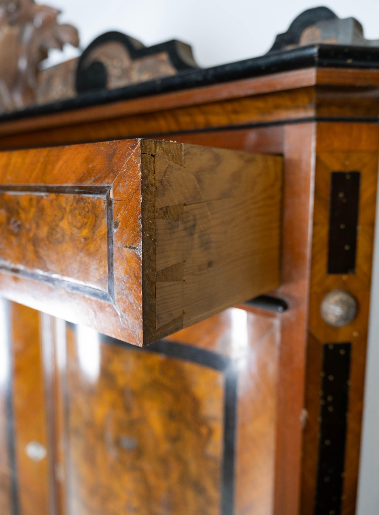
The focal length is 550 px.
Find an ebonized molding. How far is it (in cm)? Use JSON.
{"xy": [135, 52], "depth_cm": 60.2}
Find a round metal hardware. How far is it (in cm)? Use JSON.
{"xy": [339, 308], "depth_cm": 47.6}
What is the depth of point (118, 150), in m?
0.34
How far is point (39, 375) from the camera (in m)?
0.72
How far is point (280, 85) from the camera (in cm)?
42.4
